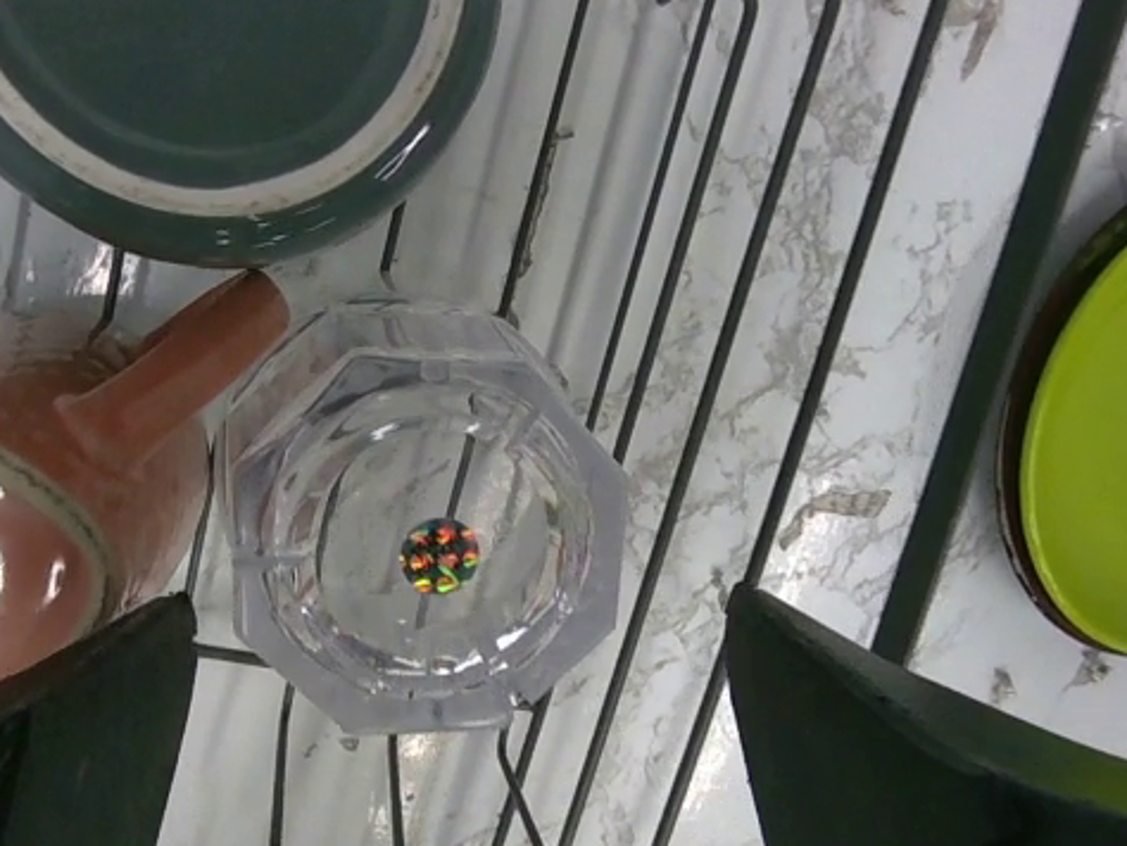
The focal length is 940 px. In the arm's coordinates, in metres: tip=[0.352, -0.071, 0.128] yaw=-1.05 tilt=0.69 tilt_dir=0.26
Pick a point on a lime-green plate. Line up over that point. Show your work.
Lime-green plate: at (1116, 471)
Spot straight below the gripper: (453, 611)
Gap right in the image ≈ 0.236 m
Gap up in the image ≈ -0.005 m (measured parallel to the ground, though from here the point appears above the landing spot)
Image right, in the arm's axes = (cos(yaw), sin(yaw)) = (cos(-1.05), sin(-1.05)) = (0.498, -0.867)
Image up, in the arm's axes = (-sin(yaw), cos(yaw)) = (0.867, 0.498)
Move = gap right * image right + gap up * image up = 0.236 * (0.498, -0.867) + (-0.005) * (0.867, 0.498) = (0.113, -0.207) m
Target = tip + move = (0.352, -0.071) + (0.113, -0.207) = (0.465, -0.278) m
Distance to move = sqrt(0.113^2 + (-0.207)^2) = 0.236 m
Lined up to begin with (within 0.02 m)? 0.236 >= 0.02, so no
